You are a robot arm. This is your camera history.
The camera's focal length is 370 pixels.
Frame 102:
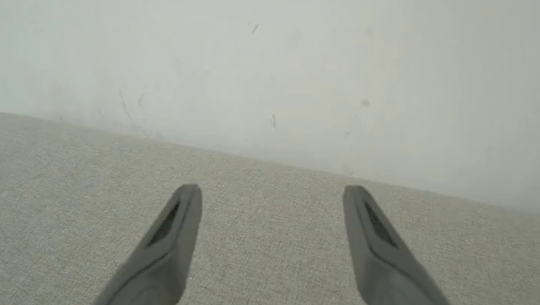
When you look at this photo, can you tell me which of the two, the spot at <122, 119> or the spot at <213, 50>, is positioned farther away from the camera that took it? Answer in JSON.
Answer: {"value": "spot at <122, 119>"}
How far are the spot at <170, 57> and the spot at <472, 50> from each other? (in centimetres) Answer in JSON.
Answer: {"value_cm": 40.0}
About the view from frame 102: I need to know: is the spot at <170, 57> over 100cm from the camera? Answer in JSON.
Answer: {"value": false}
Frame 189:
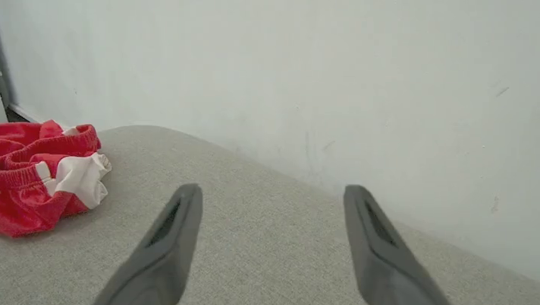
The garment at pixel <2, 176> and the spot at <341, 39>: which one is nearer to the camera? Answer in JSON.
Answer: {"value": "garment at pixel <2, 176>"}
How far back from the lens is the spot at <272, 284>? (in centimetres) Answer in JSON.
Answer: {"value_cm": 26.7}
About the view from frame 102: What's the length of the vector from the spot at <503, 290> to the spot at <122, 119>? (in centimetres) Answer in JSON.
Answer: {"value_cm": 60.4}
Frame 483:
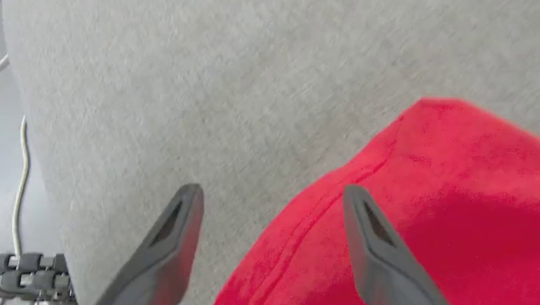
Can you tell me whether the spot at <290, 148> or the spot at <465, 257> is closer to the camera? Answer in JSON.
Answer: {"value": "spot at <465, 257>"}
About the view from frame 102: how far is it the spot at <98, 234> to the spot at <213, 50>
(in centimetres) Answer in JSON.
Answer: {"value_cm": 31.6}
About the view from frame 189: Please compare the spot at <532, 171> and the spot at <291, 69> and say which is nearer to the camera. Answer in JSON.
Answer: {"value": "spot at <532, 171>"}
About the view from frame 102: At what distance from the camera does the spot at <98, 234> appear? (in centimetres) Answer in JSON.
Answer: {"value_cm": 29.8}
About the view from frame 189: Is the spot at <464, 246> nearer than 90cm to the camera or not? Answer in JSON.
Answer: {"value": true}
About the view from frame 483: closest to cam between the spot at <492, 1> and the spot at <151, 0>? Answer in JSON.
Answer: {"value": "spot at <492, 1>"}
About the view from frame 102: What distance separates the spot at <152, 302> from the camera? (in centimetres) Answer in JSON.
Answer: {"value_cm": 7.4}
